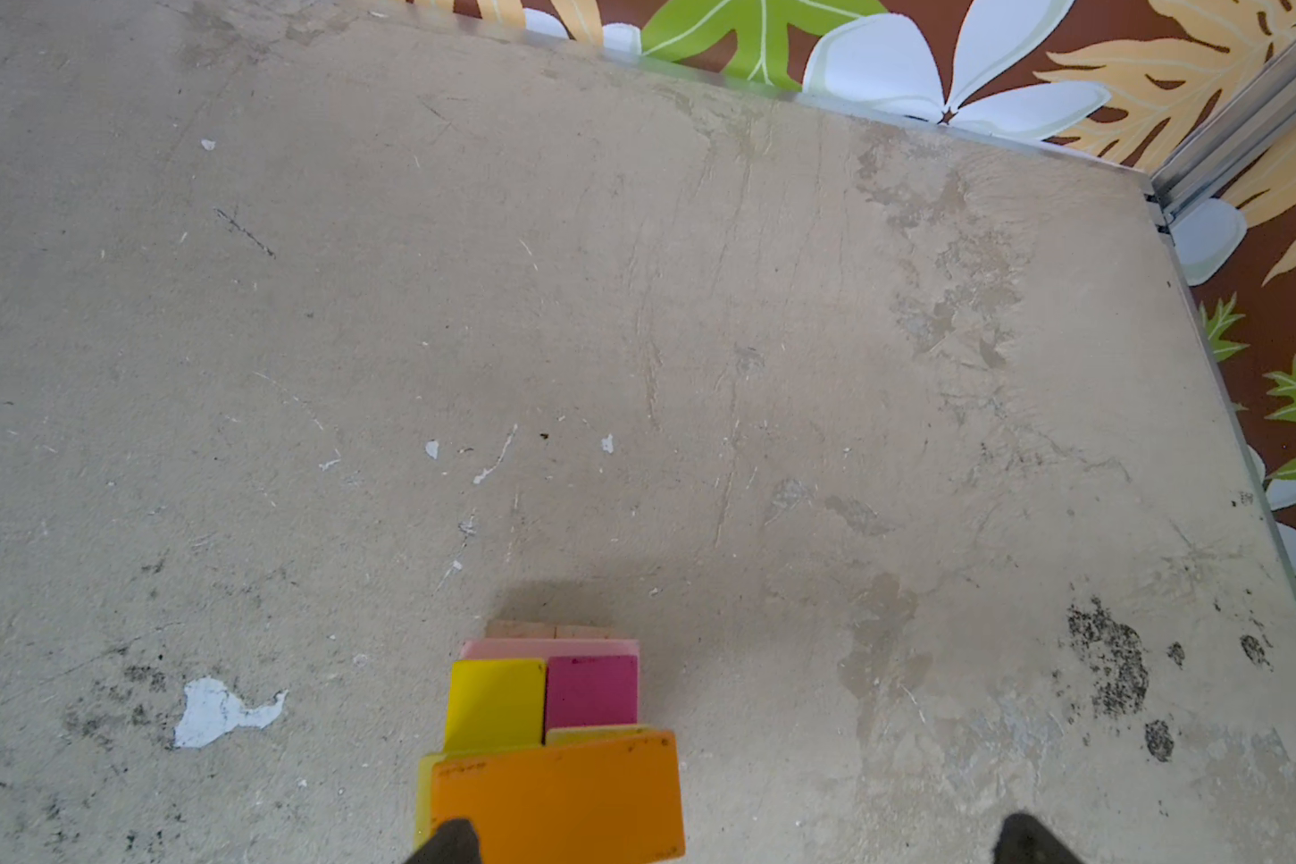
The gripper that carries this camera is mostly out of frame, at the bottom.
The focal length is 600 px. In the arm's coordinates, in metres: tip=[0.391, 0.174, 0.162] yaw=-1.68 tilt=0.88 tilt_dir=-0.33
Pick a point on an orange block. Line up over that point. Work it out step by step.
Orange block: pixel (573, 813)
Spot straight below the gripper: (662, 822)
Gap right in the image ≈ -0.022 m
Gap up in the image ≈ 0.003 m
Image right, in the arm's axes = (cos(yaw), sin(yaw)) = (cos(-1.68), sin(-1.68)) = (-0.109, -0.994)
Image up, in the arm's axes = (-sin(yaw), cos(yaw)) = (0.994, -0.109)
Move = gap right × image right + gap up × image up = -0.022 × (-0.109, -0.994) + 0.003 × (0.994, -0.109) = (0.005, 0.022) m
Target = tip + move = (0.391, 0.174) + (0.005, 0.022) = (0.396, 0.196) m
Length of the move = √(0.005² + 0.022²) = 0.023 m
Lined up to begin with (within 0.02 m)? 0.023 ≥ 0.02, so no
